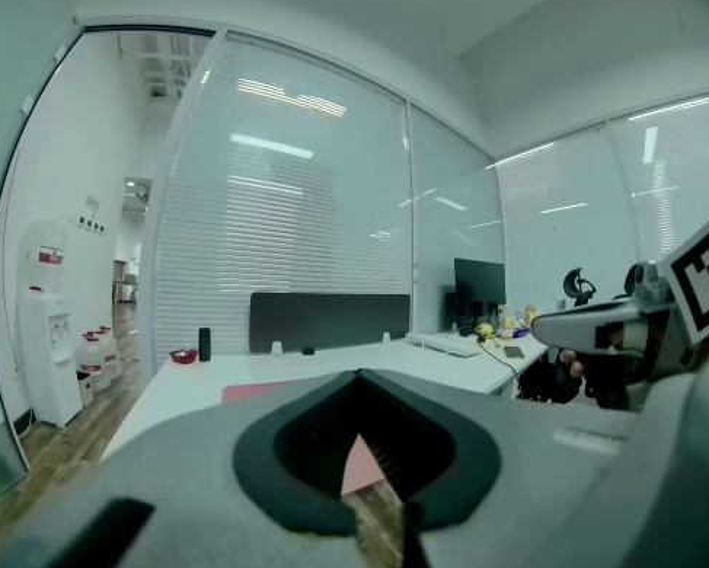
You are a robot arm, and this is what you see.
Tell me which of the spot at x=353, y=233 and the spot at x=357, y=466 is more distant from the lens. -> spot at x=353, y=233
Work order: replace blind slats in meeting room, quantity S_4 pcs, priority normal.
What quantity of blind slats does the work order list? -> The work order lists S_4 pcs of blind slats.
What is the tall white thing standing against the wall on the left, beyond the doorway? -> It is a water dispenser with a large bottle on top.
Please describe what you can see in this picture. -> An office with glass partitions and blinds, white desks with a dark divider panel and a monitor, a water dispenser through an open doorway on the left, and gripper parts in the foreground.
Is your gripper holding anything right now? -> No, I don't see anything held in my gripper.
Check whether the distance from the camera to the spot at x=345, y=305 exceeds 200 centimetres. (Y/N) -> N.
